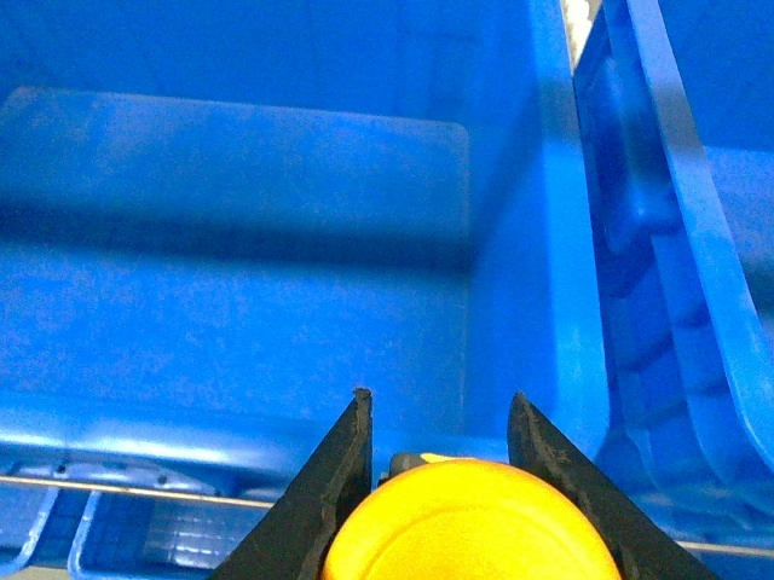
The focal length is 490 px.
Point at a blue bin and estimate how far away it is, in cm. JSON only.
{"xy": [681, 199], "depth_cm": 17.8}
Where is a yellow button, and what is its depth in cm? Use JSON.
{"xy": [461, 518], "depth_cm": 6.4}
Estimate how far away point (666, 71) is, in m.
0.218
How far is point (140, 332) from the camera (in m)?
0.319
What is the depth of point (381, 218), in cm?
36.8
